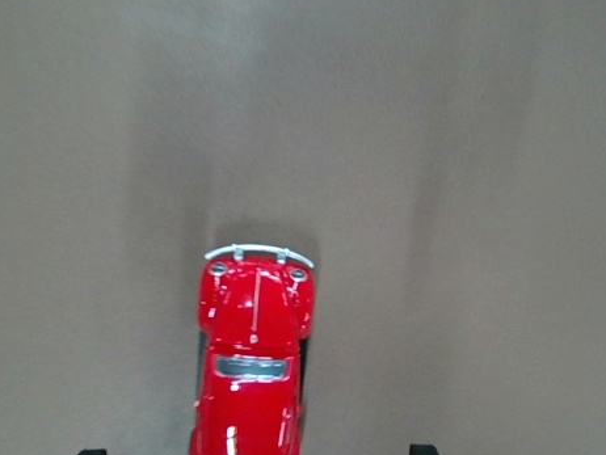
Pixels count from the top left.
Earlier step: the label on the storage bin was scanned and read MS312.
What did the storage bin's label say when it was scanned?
The storage bin's label read MS312.
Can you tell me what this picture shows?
A shiny red vintage-style toy car with a silver front bumper sits on a plain grey-brown surface, seen from above, with two small dark tips at the bottom edge.
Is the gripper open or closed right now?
Open
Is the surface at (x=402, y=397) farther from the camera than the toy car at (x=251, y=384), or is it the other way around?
The surface at (x=402, y=397)
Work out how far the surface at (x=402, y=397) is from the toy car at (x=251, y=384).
7.5 centimeters
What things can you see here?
Red toy car, plain grey-brown surface, two dark tips
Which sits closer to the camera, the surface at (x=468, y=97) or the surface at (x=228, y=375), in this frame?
The surface at (x=228, y=375)
